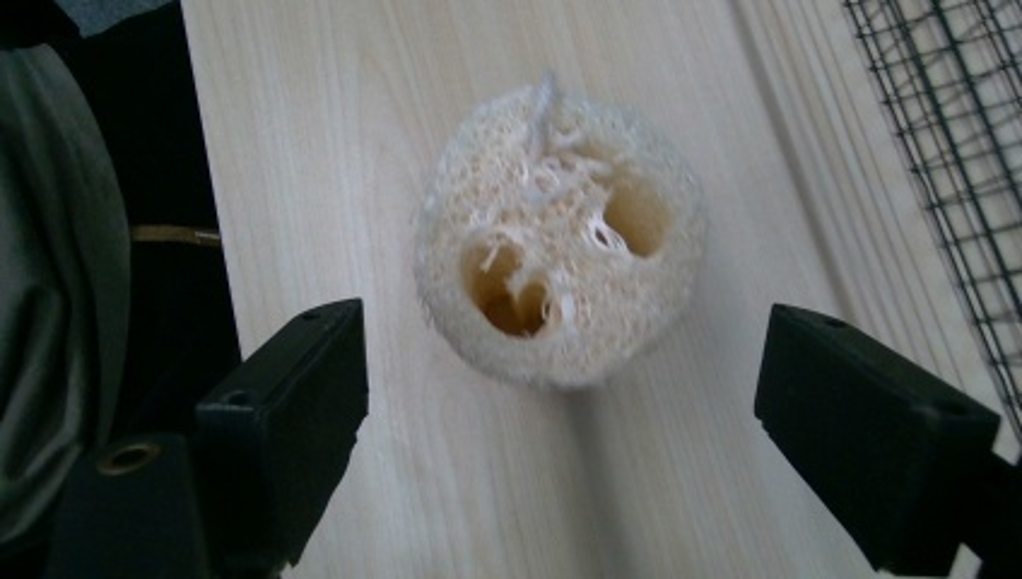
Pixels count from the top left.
The sponge — how wide is it in reality? I need it in cm. Answer: around 5.8 cm
Which sits in front relative to the camera, the basket or the sponge? Answer: the sponge
how far away is the basket at column 953, row 145 from the sponge at column 560, row 273
I need it in cm. Answer: around 16.6 cm
